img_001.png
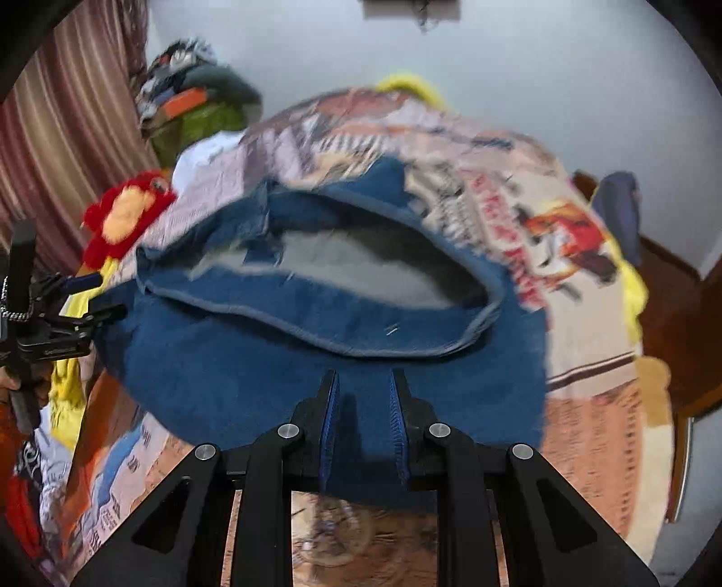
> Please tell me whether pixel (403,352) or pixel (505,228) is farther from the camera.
pixel (505,228)
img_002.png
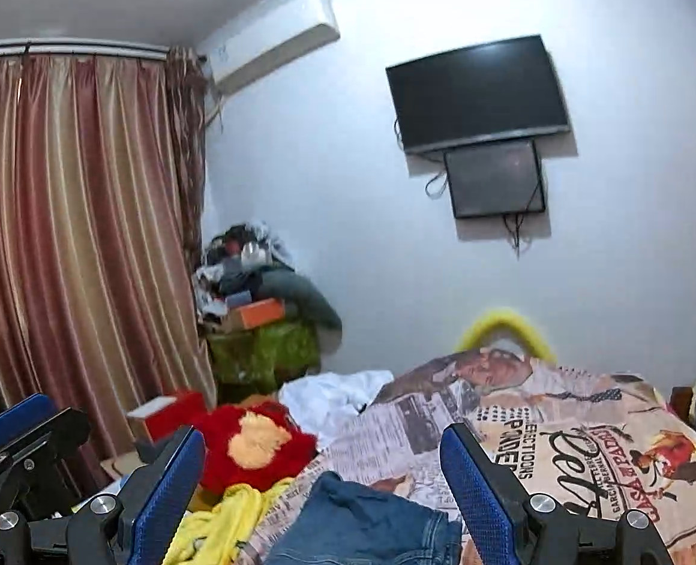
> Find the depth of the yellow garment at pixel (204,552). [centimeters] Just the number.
41.1
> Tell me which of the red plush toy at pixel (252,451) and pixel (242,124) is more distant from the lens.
pixel (242,124)
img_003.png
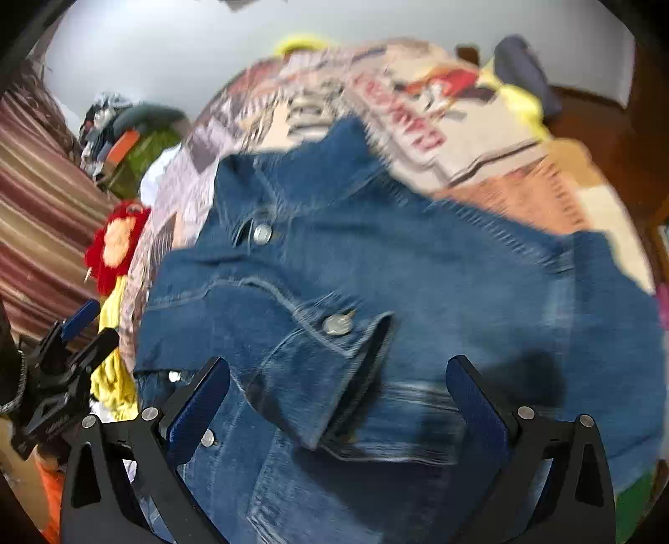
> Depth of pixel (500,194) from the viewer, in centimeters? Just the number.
19.3
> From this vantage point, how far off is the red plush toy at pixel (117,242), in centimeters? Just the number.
51.7
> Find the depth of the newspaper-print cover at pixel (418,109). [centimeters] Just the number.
27.0
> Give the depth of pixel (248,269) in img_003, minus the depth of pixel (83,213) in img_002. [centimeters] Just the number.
-123.5
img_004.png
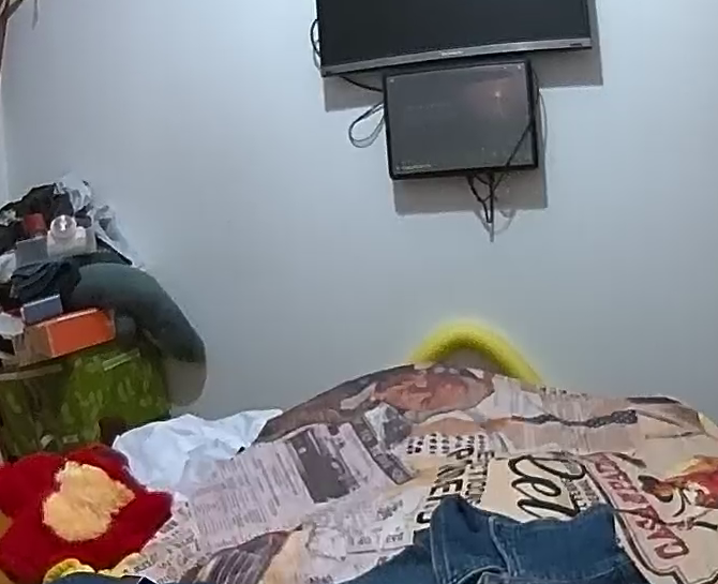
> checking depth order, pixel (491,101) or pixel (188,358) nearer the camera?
pixel (491,101)
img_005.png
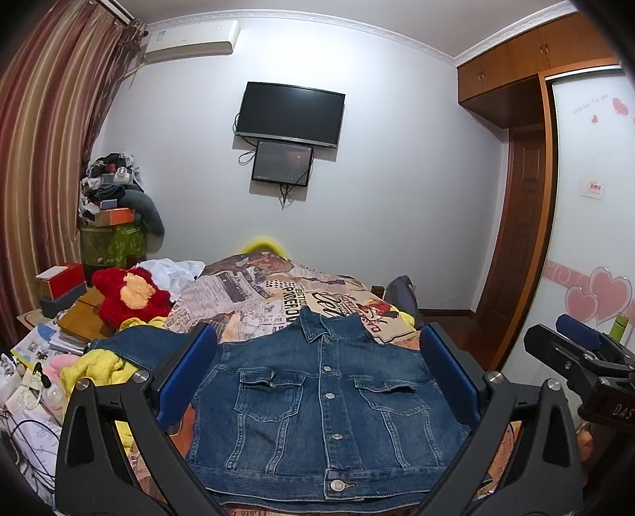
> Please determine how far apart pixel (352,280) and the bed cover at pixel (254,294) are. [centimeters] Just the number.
50.2
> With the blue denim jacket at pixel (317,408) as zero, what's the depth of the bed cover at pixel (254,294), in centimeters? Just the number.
52.3
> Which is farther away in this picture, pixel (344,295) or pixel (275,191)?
pixel (275,191)
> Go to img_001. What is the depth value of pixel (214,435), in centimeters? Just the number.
14.2
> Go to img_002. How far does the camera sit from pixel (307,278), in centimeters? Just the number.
191.2
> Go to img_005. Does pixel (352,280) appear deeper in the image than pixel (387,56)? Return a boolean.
False
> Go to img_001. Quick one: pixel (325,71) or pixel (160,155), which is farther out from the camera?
pixel (160,155)
